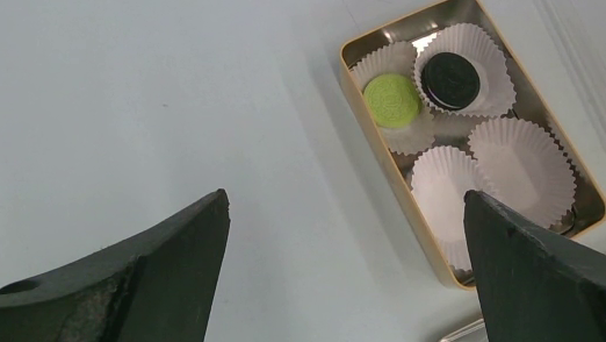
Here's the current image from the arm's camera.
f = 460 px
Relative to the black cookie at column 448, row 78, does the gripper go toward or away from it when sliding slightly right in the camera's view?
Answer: Toward.
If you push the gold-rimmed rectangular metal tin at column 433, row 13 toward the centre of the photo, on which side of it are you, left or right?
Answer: Right.
